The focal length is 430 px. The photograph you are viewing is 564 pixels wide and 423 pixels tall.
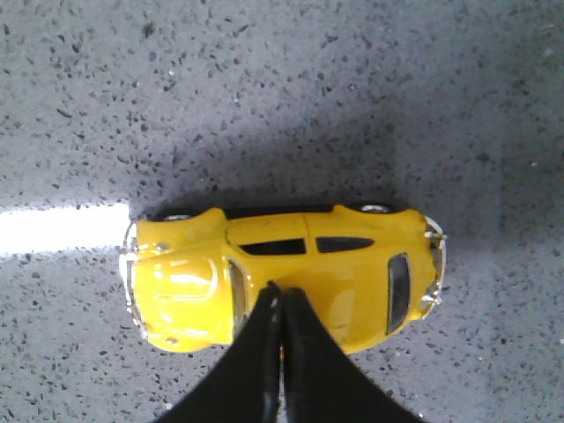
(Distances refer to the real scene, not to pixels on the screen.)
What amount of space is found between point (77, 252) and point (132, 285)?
0.121ft

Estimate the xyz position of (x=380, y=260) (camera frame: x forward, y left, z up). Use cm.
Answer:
(12.9, -2.8, -1.7)

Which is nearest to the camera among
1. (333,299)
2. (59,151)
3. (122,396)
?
(333,299)

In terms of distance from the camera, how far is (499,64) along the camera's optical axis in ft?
0.500

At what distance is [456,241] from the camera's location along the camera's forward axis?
0.547 feet

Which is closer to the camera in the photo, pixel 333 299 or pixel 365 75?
pixel 333 299

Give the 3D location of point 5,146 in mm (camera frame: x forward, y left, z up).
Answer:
(147, 94, 19)

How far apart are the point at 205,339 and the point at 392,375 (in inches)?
3.42

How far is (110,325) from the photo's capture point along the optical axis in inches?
6.49

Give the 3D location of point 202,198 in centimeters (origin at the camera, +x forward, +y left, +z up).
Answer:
(15.6, 3.0, 0.1)

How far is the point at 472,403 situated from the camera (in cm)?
18.5

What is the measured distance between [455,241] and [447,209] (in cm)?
1.3

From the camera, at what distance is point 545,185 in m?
0.164

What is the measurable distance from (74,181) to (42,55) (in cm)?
4.2

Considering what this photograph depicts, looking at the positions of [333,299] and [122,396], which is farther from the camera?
[122,396]

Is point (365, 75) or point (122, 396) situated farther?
point (122, 396)

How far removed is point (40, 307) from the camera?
16.1cm

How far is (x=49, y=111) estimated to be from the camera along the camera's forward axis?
0.477ft

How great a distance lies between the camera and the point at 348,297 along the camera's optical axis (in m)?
0.125

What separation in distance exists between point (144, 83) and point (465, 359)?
16.4cm

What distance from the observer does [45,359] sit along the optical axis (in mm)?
166

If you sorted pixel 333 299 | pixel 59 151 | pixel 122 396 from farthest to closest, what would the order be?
pixel 122 396 → pixel 59 151 → pixel 333 299

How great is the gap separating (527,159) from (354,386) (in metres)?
0.128
